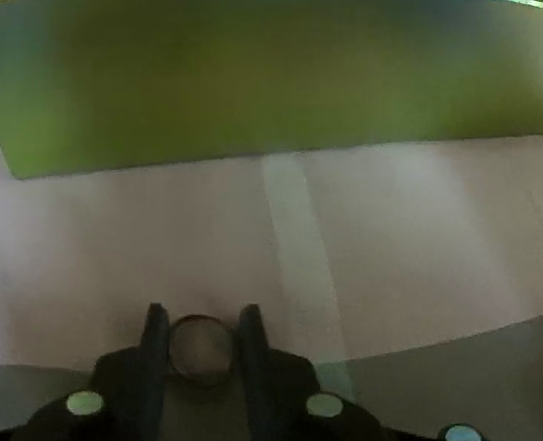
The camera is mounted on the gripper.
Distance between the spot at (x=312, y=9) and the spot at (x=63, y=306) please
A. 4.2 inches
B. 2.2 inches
A. 4.2 inches
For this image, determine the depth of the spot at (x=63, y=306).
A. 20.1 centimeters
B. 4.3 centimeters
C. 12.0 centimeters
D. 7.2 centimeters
C. 12.0 centimeters
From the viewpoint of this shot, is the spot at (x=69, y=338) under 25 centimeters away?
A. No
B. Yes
B. Yes
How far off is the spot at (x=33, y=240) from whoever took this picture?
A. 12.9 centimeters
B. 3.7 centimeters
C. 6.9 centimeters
A. 12.9 centimeters
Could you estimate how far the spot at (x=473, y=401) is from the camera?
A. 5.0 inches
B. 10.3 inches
A. 5.0 inches
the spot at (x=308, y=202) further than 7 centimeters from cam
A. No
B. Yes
B. Yes
